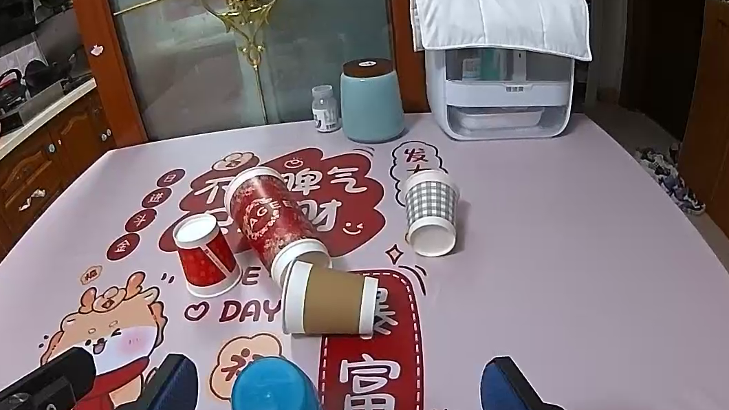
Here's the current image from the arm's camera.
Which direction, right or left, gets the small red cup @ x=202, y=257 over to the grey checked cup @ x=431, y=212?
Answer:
right
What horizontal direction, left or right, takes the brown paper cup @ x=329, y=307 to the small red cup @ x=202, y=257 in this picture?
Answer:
left
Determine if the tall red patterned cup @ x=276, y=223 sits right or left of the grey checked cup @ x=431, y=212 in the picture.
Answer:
left
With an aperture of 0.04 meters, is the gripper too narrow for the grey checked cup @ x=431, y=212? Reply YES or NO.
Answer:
YES
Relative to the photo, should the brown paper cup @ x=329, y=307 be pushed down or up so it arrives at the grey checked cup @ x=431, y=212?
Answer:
up
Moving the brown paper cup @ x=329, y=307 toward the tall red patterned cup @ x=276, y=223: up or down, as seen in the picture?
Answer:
up
